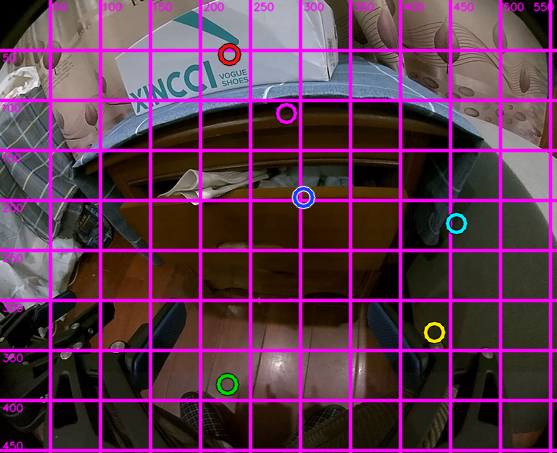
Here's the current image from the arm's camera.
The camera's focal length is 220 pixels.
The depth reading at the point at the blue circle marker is 19.8 cm.
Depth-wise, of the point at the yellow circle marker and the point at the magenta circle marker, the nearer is the point at the magenta circle marker.
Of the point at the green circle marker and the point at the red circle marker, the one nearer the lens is the point at the red circle marker.
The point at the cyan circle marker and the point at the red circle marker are 32.7 cm apart.
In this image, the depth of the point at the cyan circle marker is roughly 21.4 cm.
